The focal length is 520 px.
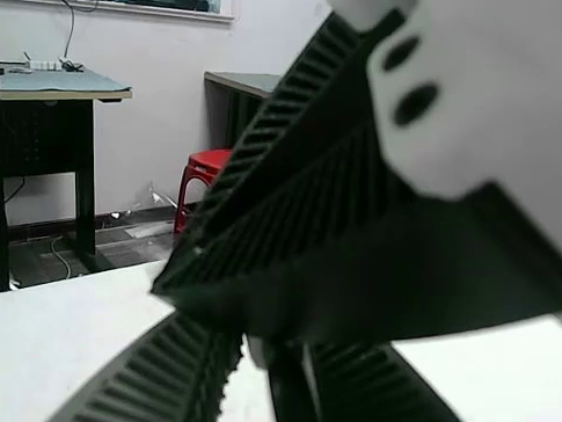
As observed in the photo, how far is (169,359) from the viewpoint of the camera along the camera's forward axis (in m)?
0.094

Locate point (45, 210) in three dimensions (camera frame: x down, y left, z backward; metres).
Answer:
(-0.003, 1.006, -2.245)

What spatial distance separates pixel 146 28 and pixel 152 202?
0.813 meters

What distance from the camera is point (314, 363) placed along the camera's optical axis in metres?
0.095

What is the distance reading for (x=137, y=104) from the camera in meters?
2.367

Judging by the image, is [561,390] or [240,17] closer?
[561,390]

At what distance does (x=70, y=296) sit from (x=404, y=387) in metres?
0.462

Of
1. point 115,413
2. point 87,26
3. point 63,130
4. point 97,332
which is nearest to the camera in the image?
point 115,413

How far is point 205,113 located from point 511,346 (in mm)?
2211

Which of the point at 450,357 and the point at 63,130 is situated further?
the point at 63,130

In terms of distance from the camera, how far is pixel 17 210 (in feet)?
7.186

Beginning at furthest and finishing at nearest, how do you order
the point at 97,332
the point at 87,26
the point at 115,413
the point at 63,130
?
the point at 87,26
the point at 63,130
the point at 97,332
the point at 115,413

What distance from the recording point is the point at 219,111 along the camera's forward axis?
2.583m

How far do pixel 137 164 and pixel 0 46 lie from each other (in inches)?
28.74

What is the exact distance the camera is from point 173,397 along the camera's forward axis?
3.38 inches

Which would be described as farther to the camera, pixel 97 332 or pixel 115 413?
pixel 97 332

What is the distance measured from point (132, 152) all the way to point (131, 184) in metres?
0.157

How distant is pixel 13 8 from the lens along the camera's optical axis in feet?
6.635

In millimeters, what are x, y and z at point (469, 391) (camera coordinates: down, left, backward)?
(145, -152, -430)

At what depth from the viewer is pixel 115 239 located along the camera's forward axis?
231.5 cm

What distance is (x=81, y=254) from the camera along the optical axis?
216.0 centimetres

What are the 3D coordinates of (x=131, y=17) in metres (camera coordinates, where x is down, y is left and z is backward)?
(-0.837, 0.648, -2.238)
